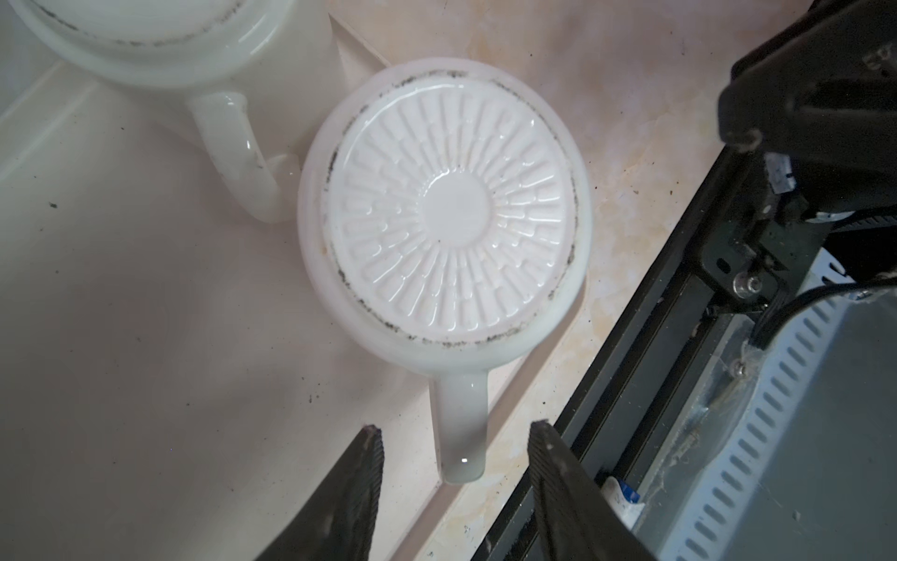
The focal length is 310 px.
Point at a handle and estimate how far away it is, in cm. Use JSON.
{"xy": [459, 398], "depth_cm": 9.5}
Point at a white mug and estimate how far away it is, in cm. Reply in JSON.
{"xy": [222, 65], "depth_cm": 9.2}
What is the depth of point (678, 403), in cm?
19.3
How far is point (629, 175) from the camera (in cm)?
19.8
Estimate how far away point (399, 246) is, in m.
0.087
